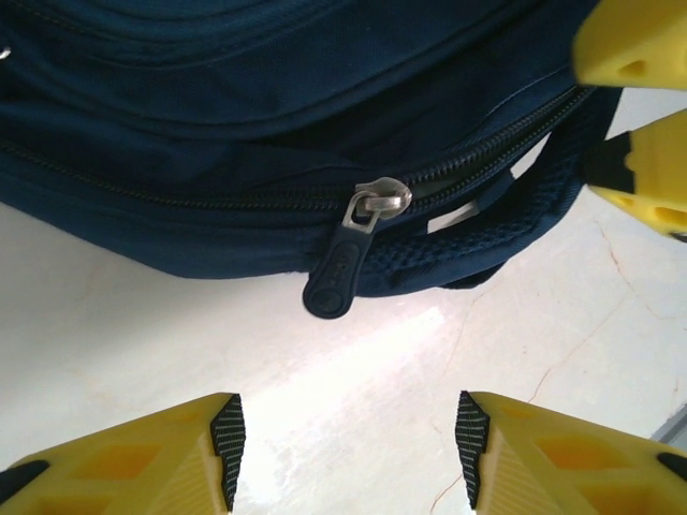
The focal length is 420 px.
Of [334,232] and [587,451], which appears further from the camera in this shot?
[334,232]

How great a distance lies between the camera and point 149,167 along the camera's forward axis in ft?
0.363

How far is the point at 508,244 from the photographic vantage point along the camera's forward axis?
0.137m

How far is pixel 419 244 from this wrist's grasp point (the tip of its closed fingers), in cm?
5.2

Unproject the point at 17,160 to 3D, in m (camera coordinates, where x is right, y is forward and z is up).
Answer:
(-0.081, 0.104, 0.024)

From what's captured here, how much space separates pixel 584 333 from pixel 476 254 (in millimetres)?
145

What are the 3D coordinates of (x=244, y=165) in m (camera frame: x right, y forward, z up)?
(-0.027, 0.113, 0.024)

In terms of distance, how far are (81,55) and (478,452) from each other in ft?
0.436

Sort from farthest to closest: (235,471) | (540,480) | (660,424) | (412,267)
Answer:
(660,424) → (412,267) → (235,471) → (540,480)

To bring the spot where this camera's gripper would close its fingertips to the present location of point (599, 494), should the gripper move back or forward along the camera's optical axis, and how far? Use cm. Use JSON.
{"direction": "back", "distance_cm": 3.6}

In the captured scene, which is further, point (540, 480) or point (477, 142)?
point (477, 142)

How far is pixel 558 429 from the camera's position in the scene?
7.1 centimetres

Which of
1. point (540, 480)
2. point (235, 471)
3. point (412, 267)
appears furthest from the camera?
point (412, 267)

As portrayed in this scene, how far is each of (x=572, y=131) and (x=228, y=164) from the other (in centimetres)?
11.6

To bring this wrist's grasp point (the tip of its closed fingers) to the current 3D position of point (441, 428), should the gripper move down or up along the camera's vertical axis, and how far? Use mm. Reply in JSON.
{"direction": "down", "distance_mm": 48}

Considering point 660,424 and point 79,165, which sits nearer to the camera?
point 79,165

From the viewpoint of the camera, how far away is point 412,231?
122 millimetres

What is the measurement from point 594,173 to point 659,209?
23 millimetres

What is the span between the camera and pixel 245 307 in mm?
161

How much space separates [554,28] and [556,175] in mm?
46

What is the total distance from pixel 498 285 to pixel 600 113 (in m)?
0.093

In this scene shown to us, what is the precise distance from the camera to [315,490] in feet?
0.576

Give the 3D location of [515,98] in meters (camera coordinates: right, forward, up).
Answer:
(0.048, 0.117, 0.044)

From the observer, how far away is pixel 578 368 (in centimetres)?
23.5

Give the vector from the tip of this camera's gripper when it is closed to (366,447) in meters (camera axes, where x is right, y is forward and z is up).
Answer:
(0.008, 0.091, -0.050)

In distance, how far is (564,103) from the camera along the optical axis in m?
0.132

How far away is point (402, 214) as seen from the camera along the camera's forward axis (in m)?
0.109
